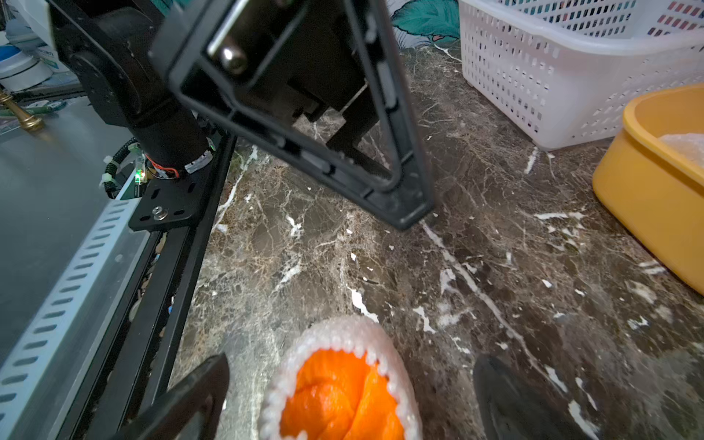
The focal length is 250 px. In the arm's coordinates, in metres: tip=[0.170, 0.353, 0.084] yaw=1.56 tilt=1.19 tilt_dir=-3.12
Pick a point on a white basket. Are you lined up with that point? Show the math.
White basket: pixel (561, 78)
Where the gripper would land if lowered vertically: (353, 380)
Offset right in the picture ≈ 0.178 m
Offset up in the picture ≈ 0.201 m
Picture right, in the arm's axes = (cos(yaw), sin(yaw)) = (cos(1.56), sin(1.56)) = (0.011, 1.000)
Picture up, in the arm's axes = (-sin(yaw), cos(yaw)) = (-1.000, 0.011)
Move = offset right · picture right + offset up · picture up = 0.178 · (0.011, 1.000) + 0.201 · (-1.000, 0.011) = (-0.199, 0.180) m
New position = tip + move = (0.170, 0.353) + (-0.199, 0.180) = (-0.029, 0.533) m
Length of the move = √((-0.199)² + 0.180²) = 0.268 m
Lined up (within 0.02 m)? 0.268 ≥ 0.02, so no
